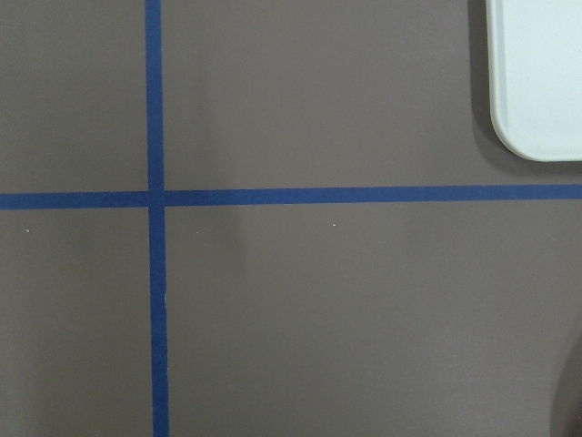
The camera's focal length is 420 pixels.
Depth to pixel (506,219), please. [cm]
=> 28.1 cm
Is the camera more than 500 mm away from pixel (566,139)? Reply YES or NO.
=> NO
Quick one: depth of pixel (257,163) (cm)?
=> 27.2 cm
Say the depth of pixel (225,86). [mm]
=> 272 mm
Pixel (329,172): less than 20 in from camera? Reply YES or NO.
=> YES
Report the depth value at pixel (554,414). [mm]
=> 279 mm
